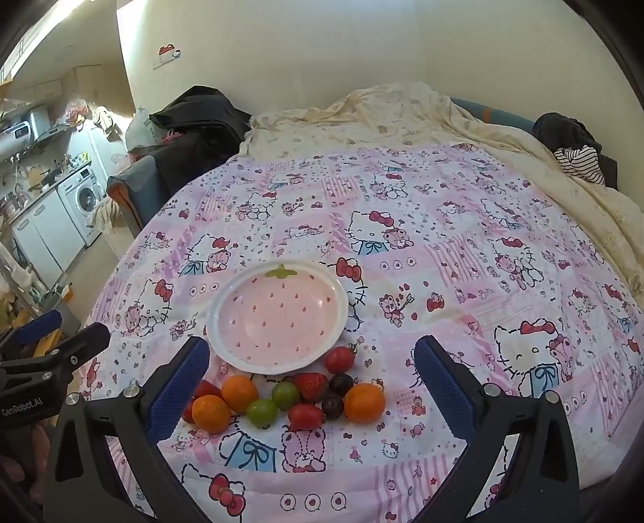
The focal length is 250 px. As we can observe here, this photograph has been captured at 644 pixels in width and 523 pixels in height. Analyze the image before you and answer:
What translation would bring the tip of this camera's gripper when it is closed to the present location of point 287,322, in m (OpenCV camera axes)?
(-0.036, 0.040, 0.215)

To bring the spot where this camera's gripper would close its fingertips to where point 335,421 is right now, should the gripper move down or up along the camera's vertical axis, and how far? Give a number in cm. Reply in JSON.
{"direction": "down", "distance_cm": 12.3}

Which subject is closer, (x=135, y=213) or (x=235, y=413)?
(x=235, y=413)

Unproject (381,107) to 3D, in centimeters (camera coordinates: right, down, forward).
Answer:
(39.4, -91.3, 116.0)

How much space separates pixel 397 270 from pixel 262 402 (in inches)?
10.38

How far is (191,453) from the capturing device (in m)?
0.179

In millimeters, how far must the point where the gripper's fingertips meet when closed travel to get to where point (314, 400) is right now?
153

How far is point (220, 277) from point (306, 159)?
63.0cm

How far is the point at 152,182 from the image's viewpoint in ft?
1.868

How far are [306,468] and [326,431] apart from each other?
4.7 cm

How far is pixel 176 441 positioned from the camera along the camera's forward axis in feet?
0.633

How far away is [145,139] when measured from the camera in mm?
880

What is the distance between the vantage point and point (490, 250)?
1.143ft

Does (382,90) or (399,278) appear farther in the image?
(382,90)

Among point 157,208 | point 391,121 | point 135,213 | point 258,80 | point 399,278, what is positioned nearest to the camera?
point 399,278

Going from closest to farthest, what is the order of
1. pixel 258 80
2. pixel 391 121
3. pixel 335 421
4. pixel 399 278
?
pixel 335 421 → pixel 399 278 → pixel 391 121 → pixel 258 80

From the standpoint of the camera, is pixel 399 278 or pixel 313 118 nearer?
pixel 399 278

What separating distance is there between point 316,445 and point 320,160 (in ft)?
2.646

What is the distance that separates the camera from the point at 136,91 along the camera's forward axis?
3.496 ft

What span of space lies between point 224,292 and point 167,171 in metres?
0.531

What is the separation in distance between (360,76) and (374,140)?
2.328ft

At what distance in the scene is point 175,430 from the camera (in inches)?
8.33

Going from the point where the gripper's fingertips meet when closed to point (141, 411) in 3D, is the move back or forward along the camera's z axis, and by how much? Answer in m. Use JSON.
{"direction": "back", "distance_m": 0.074}

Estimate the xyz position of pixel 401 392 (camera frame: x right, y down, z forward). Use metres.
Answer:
(0.096, 0.133, 0.229)

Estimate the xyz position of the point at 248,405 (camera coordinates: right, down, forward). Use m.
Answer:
(-0.067, 0.147, 0.229)

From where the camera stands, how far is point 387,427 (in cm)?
20.3

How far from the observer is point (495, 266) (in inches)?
12.59
